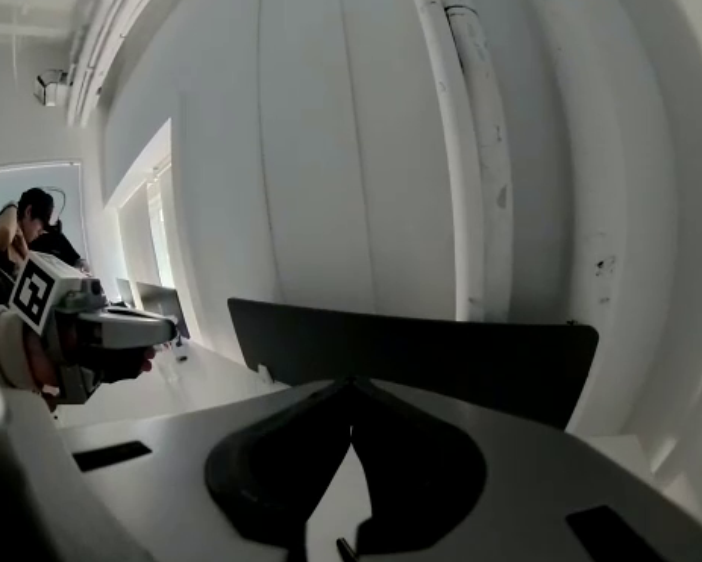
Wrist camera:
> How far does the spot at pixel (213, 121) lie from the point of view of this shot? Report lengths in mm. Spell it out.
Six hundred forty-seven millimetres
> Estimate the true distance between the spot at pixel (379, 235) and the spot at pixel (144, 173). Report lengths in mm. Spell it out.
One thousand nine hundred twenty-three millimetres
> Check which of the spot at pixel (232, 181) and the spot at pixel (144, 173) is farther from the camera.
The spot at pixel (144, 173)
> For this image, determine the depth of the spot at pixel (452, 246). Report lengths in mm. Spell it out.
Four hundred thirty-four millimetres
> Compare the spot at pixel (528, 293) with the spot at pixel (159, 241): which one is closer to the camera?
The spot at pixel (528, 293)
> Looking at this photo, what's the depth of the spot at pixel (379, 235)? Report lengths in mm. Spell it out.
Four hundred ninety-nine millimetres
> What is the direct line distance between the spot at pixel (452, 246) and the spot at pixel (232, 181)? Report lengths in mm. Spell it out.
Six hundred eighty-three millimetres
